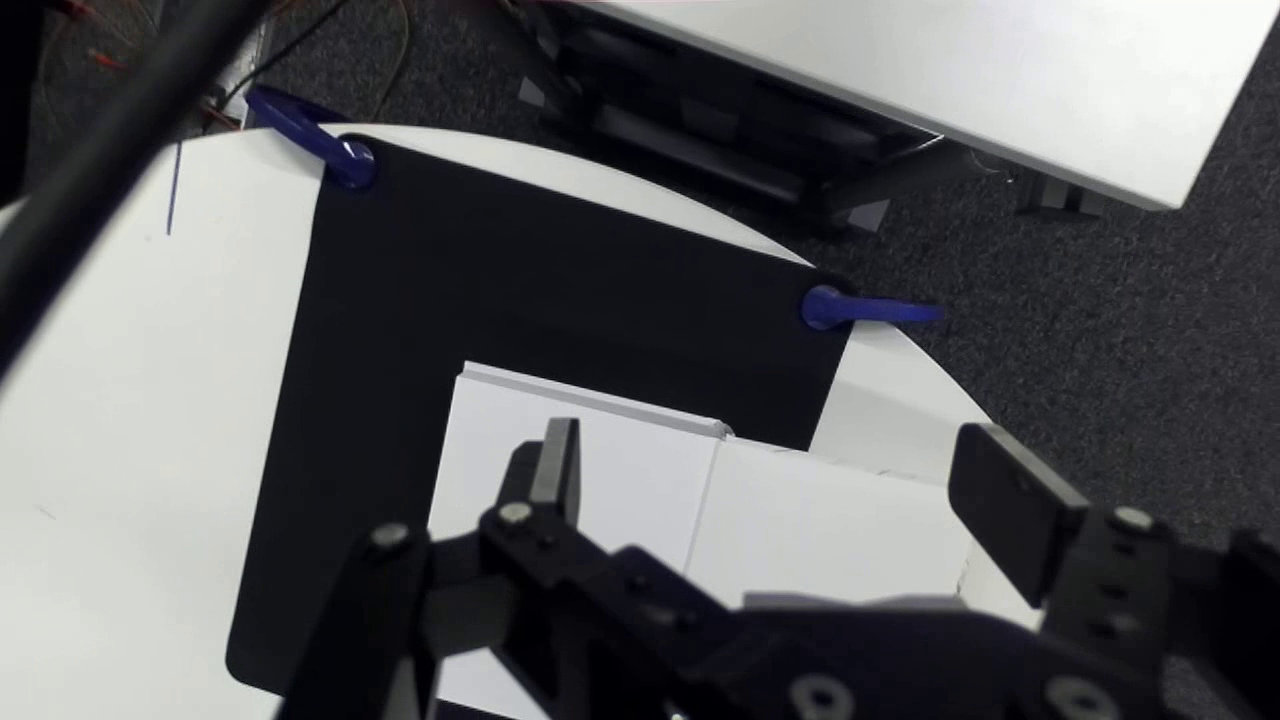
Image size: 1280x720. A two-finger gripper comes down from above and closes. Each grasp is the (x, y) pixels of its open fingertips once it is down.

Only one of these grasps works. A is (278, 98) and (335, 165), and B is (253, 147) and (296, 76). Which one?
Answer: B

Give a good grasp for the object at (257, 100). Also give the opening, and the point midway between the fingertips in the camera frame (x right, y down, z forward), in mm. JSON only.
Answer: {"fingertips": [[293, 156], [319, 105]], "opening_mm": 39, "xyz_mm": [-220, -155, 465]}

